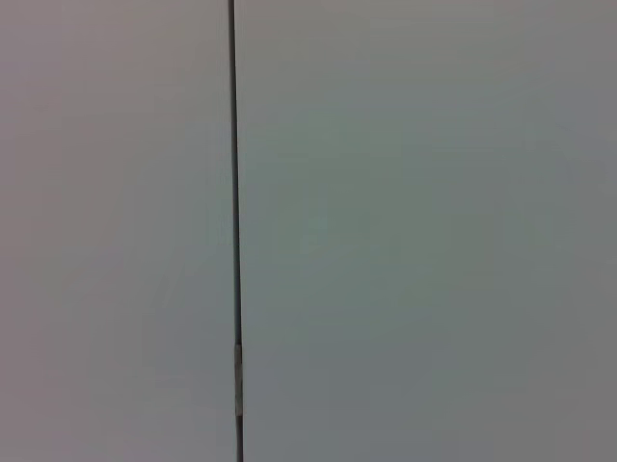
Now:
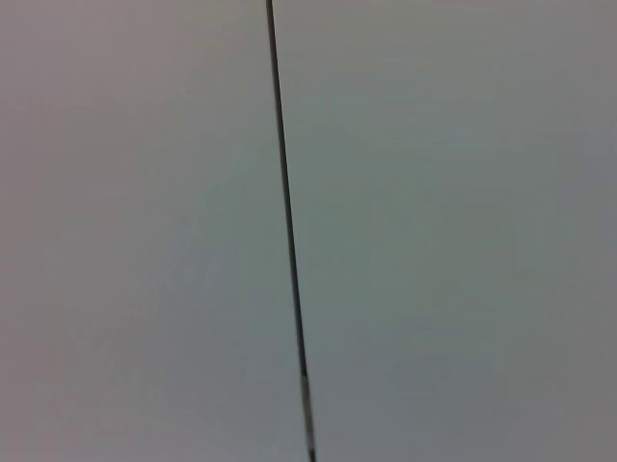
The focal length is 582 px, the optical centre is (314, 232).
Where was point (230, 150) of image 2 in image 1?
[181, 121]
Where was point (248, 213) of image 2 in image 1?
[194, 183]
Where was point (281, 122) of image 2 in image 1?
[232, 97]
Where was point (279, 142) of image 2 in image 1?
[229, 117]
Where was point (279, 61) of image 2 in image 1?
[234, 37]
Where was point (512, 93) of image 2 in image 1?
[454, 87]
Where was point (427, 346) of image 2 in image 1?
[358, 323]
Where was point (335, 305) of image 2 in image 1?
[272, 278]
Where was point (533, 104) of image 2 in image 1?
[473, 98]
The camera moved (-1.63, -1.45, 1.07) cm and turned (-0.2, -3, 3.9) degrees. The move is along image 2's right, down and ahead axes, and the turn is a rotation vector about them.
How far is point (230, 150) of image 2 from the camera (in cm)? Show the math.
Match in image 1: (181, 121)
Lens distortion: small
Without the rotation = (181, 121) rotated by (0.2, 3, -3.9) degrees = (205, 128)
Shift in x = 205 - 230 = -25 px
Pixels from centre = 205 - 314 = -109 px
Depth = (focal length * move right - pixels from centre * move ahead) / shift = (582 * (-1.63) - (-109) * 1.07) / (-25) = (-948.66 - (-116.63)) / (-25) = -832.03 / (-25) = 33.3 cm
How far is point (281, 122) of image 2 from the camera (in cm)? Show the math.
Match in image 1: (232, 97)
Lens distortion: small
Without the rotation = (232, 97) rotated by (0.2, 3, -3.9) degrees = (254, 101)
Shift in x = 254 - 281 = -27 px
Pixels from centre = 254 - 314 = -60 px
Depth = (focal length * move right - pixels from centre * move ahead) / shift = (582 * (-1.63) - (-60) * 1.07) / (-27) = (-948.66 - (-64.2)) / (-27) = -884.46 / (-27) = 32.8 cm
